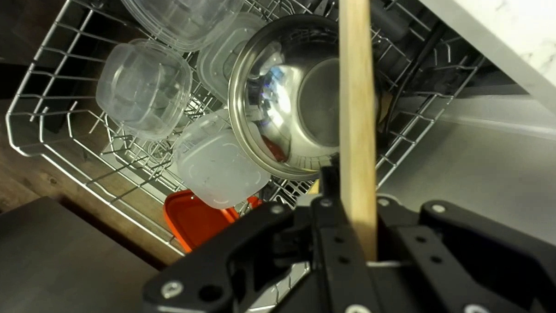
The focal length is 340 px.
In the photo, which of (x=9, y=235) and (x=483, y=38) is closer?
(x=483, y=38)

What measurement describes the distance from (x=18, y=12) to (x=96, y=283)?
37.91 inches

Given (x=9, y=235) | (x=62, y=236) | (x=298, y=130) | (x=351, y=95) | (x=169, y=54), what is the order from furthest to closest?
(x=62, y=236) → (x=9, y=235) → (x=169, y=54) → (x=298, y=130) → (x=351, y=95)

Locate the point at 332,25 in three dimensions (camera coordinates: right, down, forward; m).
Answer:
(0.089, -0.217, 0.560)

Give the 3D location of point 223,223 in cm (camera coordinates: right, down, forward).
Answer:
(-10.7, 13.3, 66.5)

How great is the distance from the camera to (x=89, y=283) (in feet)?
3.337

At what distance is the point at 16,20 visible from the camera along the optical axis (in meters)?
1.181

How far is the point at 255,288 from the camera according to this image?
4.48 inches

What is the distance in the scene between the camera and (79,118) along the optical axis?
4.060ft

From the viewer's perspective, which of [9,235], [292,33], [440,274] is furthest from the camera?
[9,235]

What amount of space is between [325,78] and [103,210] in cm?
112.8

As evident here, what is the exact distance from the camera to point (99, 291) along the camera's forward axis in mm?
1012

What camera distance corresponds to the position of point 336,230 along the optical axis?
10.2 centimetres

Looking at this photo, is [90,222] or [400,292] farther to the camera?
[90,222]

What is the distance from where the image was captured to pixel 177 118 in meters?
0.617

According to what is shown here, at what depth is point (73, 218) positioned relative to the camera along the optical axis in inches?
48.20

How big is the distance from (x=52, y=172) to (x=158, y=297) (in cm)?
143.1

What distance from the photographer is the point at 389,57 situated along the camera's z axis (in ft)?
2.094

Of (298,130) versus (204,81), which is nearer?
(298,130)

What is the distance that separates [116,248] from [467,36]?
50.21 inches

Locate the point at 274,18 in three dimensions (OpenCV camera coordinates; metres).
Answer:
(-0.007, -0.254, 0.624)

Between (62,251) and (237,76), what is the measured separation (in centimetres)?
90.3

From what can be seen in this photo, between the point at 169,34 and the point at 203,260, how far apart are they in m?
0.510
